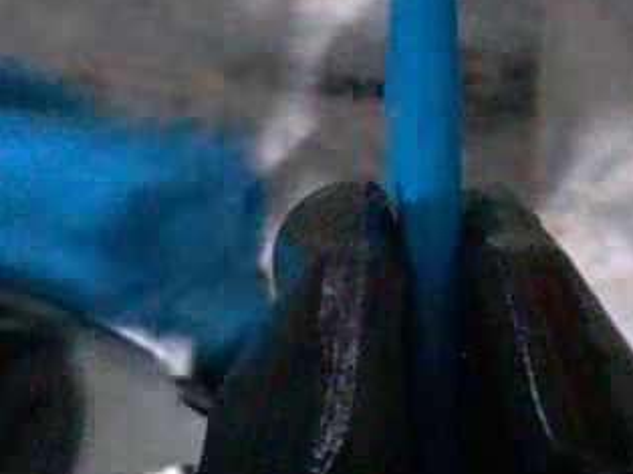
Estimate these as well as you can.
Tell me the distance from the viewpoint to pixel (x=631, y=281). Somewhere near 24.1 in.
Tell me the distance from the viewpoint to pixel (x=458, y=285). Somewhere near 3.0 in.
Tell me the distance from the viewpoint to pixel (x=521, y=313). Somewhere near 2.7 in.
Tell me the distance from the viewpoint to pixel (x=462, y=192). Somewhere near 3.3 in.
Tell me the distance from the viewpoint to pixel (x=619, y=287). Somewhere near 24.1 in.
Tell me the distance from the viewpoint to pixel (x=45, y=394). Somewhere near 14.0 in.
